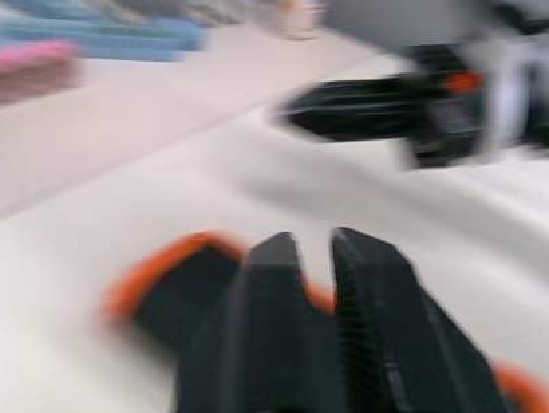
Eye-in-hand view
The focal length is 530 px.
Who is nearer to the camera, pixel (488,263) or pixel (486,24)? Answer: Pixel (486,24)
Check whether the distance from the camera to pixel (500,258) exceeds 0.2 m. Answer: Yes
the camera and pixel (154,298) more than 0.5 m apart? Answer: No
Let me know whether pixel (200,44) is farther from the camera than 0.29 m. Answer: Yes
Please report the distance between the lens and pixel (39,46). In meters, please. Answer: 0.367 m
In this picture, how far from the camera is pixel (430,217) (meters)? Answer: 0.349 m
